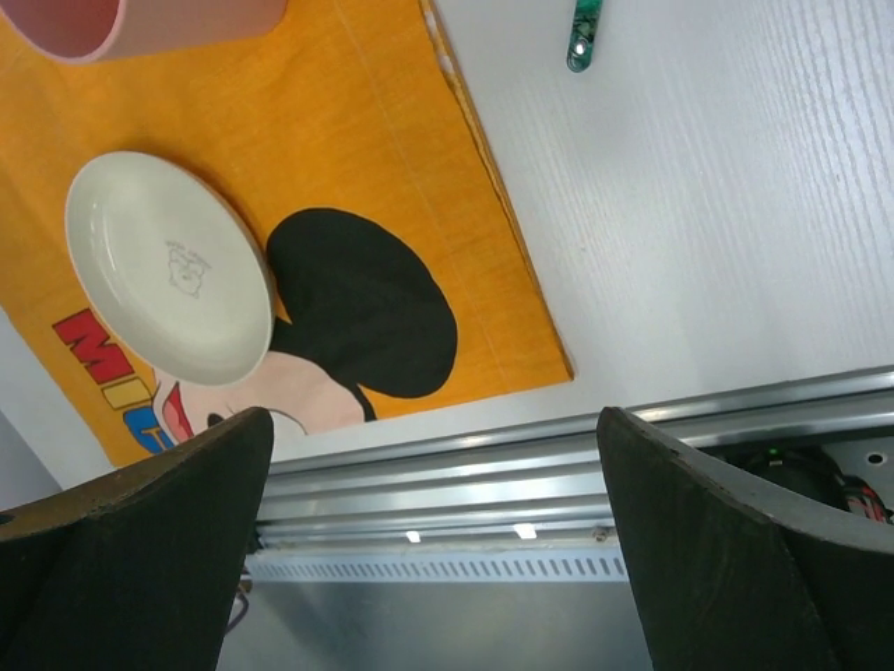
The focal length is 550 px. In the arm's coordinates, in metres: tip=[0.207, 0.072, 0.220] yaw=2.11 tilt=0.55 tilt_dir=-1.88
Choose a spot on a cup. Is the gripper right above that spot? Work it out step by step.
Cup: pixel (76, 31)
Spot straight below the gripper: (570, 226)
Offset right in the picture ≈ -0.224 m
Offset up in the picture ≈ 0.098 m
Picture right, in the arm's axes = (cos(yaw), sin(yaw)) = (cos(2.11), sin(2.11)) = (-0.513, 0.858)
Picture up, in the arm's axes = (-sin(yaw), cos(yaw)) = (-0.858, -0.513)
Move = offset right * picture right + offset up * picture up = -0.224 * (-0.513, 0.858) + 0.098 * (-0.858, -0.513) = (0.031, -0.242) m
Goal = tip + move = (0.207, 0.072) + (0.031, -0.242) = (0.238, -0.170) m
Distance to move = sqrt(0.031^2 + (-0.242)^2) = 0.244 m
Lined up (within 0.02 m)? 0.244 >= 0.02, so no
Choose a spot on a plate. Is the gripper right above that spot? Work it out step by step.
Plate: pixel (169, 264)
Spot straight below the gripper: (570, 226)
Offset right in the picture ≈ -0.323 m
Offset up in the picture ≈ -0.067 m
Picture right, in the arm's axes = (cos(yaw), sin(yaw)) = (cos(2.11), sin(2.11)) = (-0.513, 0.858)
Picture up, in the arm's axes = (-sin(yaw), cos(yaw)) = (-0.858, -0.513)
Move = offset right * picture right + offset up * picture up = -0.323 * (-0.513, 0.858) + (-0.067) * (-0.858, -0.513) = (0.223, -0.243) m
Goal = tip + move = (0.207, 0.072) + (0.223, -0.243) = (0.430, -0.171) m
Distance to move = sqrt(0.223^2 + (-0.243)^2) = 0.330 m
Lined up (within 0.02 m)? 0.330 >= 0.02, so no
